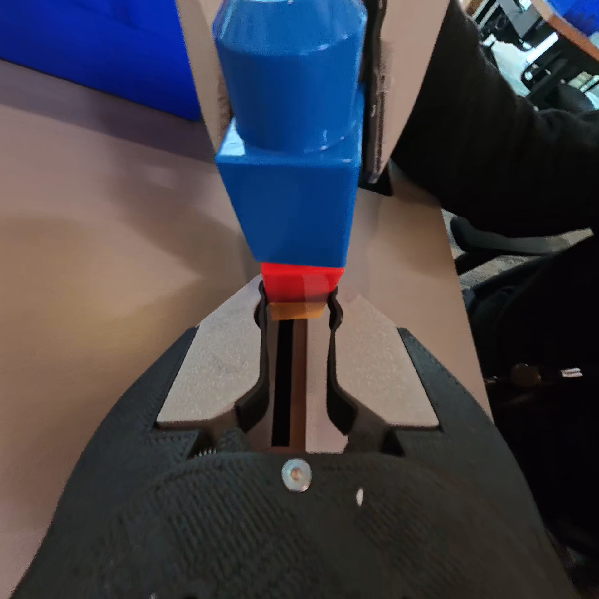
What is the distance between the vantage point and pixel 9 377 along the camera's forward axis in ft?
0.381

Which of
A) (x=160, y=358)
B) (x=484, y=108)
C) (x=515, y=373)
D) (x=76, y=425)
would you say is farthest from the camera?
(x=515, y=373)

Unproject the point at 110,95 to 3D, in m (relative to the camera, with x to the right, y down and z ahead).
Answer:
(-0.144, -0.155, 0.191)

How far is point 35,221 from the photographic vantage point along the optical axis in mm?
143

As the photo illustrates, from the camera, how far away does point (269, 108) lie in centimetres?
4.6

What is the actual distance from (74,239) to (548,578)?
217mm

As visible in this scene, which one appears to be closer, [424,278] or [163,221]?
[163,221]

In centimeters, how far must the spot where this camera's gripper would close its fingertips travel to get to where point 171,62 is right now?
16.9

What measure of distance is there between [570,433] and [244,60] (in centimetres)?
42.1

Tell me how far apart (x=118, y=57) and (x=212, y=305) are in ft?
0.582

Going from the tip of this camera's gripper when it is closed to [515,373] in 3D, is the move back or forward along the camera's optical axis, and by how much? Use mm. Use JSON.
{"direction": "forward", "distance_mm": 145}

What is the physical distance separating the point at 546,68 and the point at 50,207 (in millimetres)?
3002

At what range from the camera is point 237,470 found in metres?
0.050

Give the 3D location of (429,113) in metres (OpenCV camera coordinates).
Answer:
(0.119, -0.171, 0.231)

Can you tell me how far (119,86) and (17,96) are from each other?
0.061m

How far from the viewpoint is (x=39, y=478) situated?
4.25 inches

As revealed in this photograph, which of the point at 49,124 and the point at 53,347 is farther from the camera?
the point at 49,124

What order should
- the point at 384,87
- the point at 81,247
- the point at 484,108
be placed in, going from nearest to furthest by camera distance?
the point at 384,87 < the point at 81,247 < the point at 484,108

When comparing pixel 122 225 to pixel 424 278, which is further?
pixel 424 278

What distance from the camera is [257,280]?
0.122m

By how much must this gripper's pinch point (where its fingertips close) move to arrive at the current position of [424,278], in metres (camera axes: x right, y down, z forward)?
(0.116, -0.005, 0.080)

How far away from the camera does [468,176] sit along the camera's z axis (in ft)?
0.850

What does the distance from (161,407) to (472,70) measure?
0.324 m

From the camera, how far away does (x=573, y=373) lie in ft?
0.871

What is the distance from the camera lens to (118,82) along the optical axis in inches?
7.18

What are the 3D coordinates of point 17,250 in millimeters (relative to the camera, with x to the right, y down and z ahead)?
(-152, -26, 135)

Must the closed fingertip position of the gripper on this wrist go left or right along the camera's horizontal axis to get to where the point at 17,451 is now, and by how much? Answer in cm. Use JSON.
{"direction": "left", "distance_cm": 12.2}
